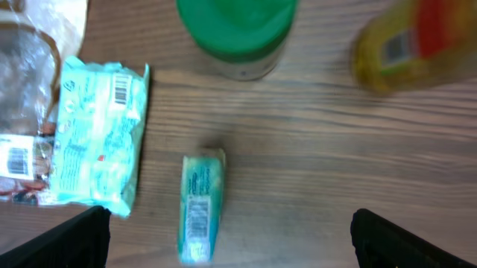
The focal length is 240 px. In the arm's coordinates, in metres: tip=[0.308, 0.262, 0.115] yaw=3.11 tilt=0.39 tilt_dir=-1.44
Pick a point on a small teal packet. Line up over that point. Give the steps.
Small teal packet: at (204, 164)
Where the gripper would land: (245, 166)
Offset right in the picture ≈ -0.026 m
Offset up in the picture ≈ 0.010 m
Picture right, in the arm's axes = (cos(yaw), sin(yaw)) = (cos(3.11), sin(3.11)) = (-1.000, 0.032)
Picture up, in the arm's axes = (-sin(yaw), cos(yaw)) = (-0.032, -1.000)
Move = offset right × picture right + offset up × picture up = -0.026 × (-1.000, 0.032) + 0.010 × (-0.032, -1.000) = (0.026, -0.011) m
New position = tip + move = (0.308, 0.262) + (0.026, -0.011) = (0.334, 0.251) m
Length of the move = √(0.026² + (-0.011)²) = 0.028 m
Lined up already (within 0.02 m)? 0.028 ≥ 0.02, so no
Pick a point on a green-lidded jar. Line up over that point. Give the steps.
Green-lidded jar: at (239, 28)
Where the gripper would land: (245, 166)
Offset right in the picture ≈ -0.001 m
Offset up in the picture ≈ 0.088 m
Picture right, in the arm's axes = (cos(yaw), sin(yaw)) = (cos(3.11), sin(3.11)) = (-1.000, 0.032)
Picture up, in the arm's axes = (-sin(yaw), cos(yaw)) = (-0.032, -1.000)
Move = offset right × picture right + offset up × picture up = -0.001 × (-1.000, 0.032) + 0.088 × (-0.032, -1.000) = (-0.002, -0.088) m
New position = tip + move = (0.308, 0.262) + (-0.002, -0.088) = (0.306, 0.174) m
Length of the move = √((-0.002)² + (-0.088)²) = 0.088 m
Lined up already (within 0.02 m)? 0.088 ≥ 0.02, so no
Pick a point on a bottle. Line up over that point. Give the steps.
Bottle: at (414, 52)
Where the gripper would land: (245, 166)
Offset right in the picture ≈ 0.094 m
Offset up in the picture ≈ 0.078 m
Picture right, in the arm's axes = (cos(yaw), sin(yaw)) = (cos(3.11), sin(3.11)) = (-1.000, 0.032)
Picture up, in the arm's axes = (-sin(yaw), cos(yaw)) = (-0.032, -1.000)
Move = offset right × picture right + offset up × picture up = 0.094 × (-1.000, 0.032) + 0.078 × (-0.032, -1.000) = (-0.096, -0.075) m
New position = tip + move = (0.308, 0.262) + (-0.096, -0.075) = (0.212, 0.187) m
Length of the move = √((-0.096)² + (-0.075)²) = 0.122 m
Lined up already (within 0.02 m)? 0.122 ≥ 0.02, so no
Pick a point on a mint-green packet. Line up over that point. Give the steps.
Mint-green packet: at (103, 93)
Where the gripper would land: (245, 166)
Offset right in the picture ≈ -0.119 m
Offset up in the picture ≈ 0.063 m
Picture right, in the arm's axes = (cos(yaw), sin(yaw)) = (cos(3.11), sin(3.11)) = (-1.000, 0.032)
Picture up, in the arm's axes = (-sin(yaw), cos(yaw)) = (-0.032, -1.000)
Move = offset right × picture right + offset up × picture up = -0.119 × (-1.000, 0.032) + 0.063 × (-0.032, -1.000) = (0.117, -0.067) m
New position = tip + move = (0.308, 0.262) + (0.117, -0.067) = (0.425, 0.195) m
Length of the move = √(0.117² + (-0.067)²) = 0.135 m
Lined up already (within 0.02 m)? 0.135 ≥ 0.02, so no
